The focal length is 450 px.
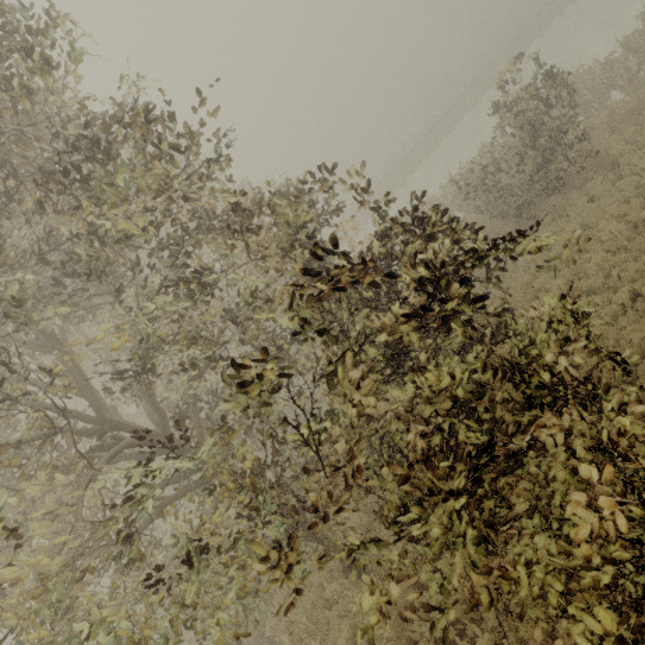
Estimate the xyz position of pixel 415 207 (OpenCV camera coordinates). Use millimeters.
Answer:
(1231, -1498, 5868)

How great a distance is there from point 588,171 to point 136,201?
48.7ft

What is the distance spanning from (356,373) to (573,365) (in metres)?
2.46

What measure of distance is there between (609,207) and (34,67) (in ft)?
42.0

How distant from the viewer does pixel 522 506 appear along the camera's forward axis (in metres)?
2.97

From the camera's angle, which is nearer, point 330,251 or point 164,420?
point 330,251

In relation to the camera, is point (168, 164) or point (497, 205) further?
point (497, 205)

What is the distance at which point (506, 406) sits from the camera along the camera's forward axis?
375 centimetres

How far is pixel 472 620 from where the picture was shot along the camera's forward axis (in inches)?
285

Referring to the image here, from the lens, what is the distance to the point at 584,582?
7.93ft

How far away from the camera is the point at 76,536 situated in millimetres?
5054

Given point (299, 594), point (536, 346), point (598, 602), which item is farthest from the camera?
point (536, 346)

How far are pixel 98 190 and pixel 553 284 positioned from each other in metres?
10.4

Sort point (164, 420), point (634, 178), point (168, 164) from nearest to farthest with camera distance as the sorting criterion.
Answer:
point (168, 164) → point (164, 420) → point (634, 178)

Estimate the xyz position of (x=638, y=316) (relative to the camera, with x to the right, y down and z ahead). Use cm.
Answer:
(639, -12, 875)

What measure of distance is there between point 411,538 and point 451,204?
2184cm

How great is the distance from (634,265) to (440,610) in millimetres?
8752

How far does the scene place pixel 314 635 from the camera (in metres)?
9.23

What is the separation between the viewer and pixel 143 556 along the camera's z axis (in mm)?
4876

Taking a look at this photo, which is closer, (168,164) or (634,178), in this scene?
(168,164)
